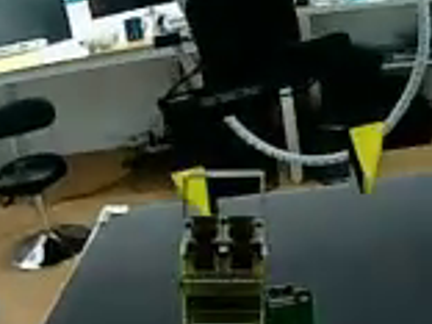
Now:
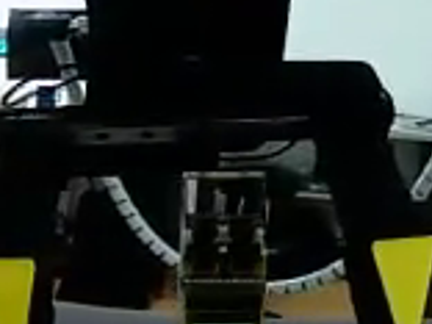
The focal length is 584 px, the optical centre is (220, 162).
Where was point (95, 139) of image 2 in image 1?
[215, 105]
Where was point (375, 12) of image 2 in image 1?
out of view
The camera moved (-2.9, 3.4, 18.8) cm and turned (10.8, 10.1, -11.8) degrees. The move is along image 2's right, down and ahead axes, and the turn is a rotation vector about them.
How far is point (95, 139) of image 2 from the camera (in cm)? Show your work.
Match in image 1: (215, 105)
Lens distortion: small
Corrected for the turn = (215, 105) rotated by (-10.8, -10.1, 11.8) degrees = (112, 204)
Shift in y = 204 - 139 = 65 px
Pixels from centre = 204 - 162 = 42 px
Depth = (focal length * move down - pixels from centre * move ahead) / shift = (584 * 3.4 - 42 * 18.8) / 65 = (1985.6 - 789.6) / 65 = 1196 / 65 = 18.4 cm
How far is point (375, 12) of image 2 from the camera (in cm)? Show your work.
Match in image 1: out of view, so can't triangulate
Depth by eye: about 283.9 cm
